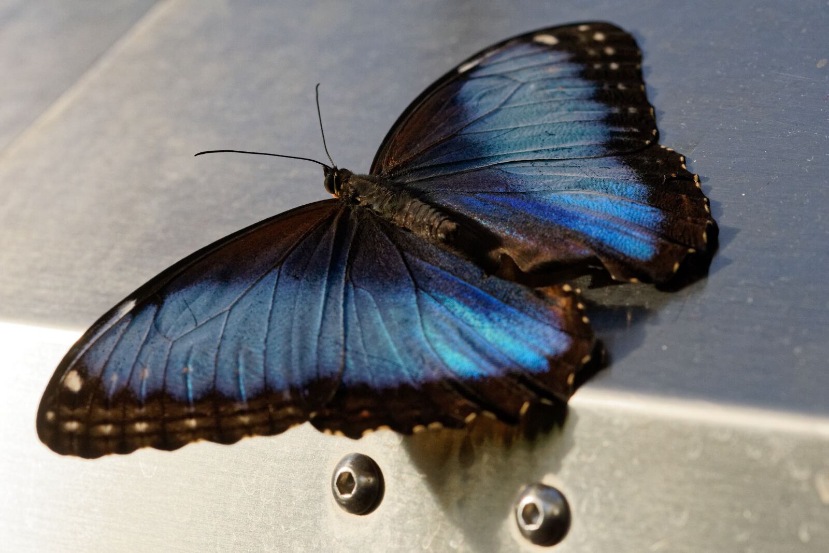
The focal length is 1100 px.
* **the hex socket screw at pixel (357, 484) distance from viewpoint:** 7.0 inches
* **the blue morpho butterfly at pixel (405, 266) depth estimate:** 7.5 inches
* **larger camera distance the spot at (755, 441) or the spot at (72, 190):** the spot at (72, 190)
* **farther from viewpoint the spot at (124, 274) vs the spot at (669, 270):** the spot at (124, 274)
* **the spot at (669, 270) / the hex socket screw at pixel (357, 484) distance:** 2.4 inches
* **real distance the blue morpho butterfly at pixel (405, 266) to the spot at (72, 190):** 4.0 inches
